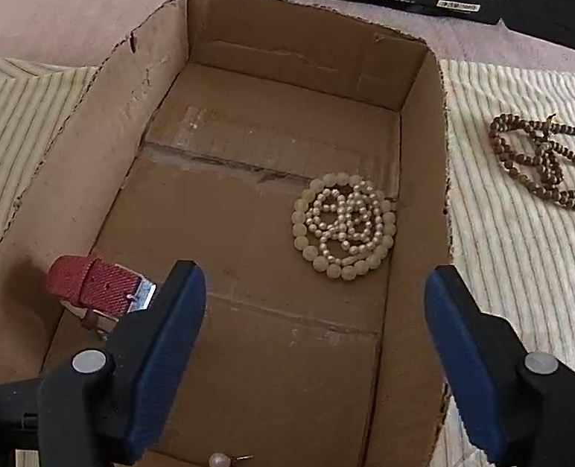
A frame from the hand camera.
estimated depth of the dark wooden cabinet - can't see any dark wooden cabinet
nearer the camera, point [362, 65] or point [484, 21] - point [362, 65]
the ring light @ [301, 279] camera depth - not found
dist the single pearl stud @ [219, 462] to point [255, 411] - 3.0 cm
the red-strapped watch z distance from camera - 15.6 cm
